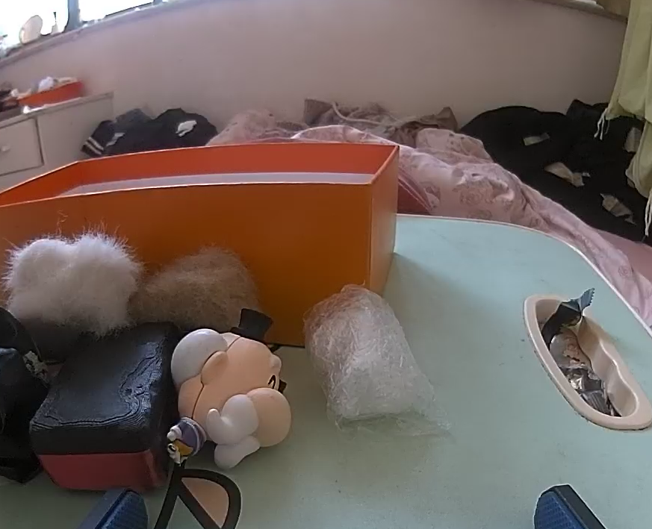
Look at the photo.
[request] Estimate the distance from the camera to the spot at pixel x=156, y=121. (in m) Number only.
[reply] 1.44
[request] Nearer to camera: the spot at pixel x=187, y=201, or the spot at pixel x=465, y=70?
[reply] spot at pixel x=187, y=201
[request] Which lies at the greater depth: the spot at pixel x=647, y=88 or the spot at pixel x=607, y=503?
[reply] spot at pixel x=647, y=88
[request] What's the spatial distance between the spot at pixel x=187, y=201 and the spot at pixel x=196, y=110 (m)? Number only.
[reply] 1.50
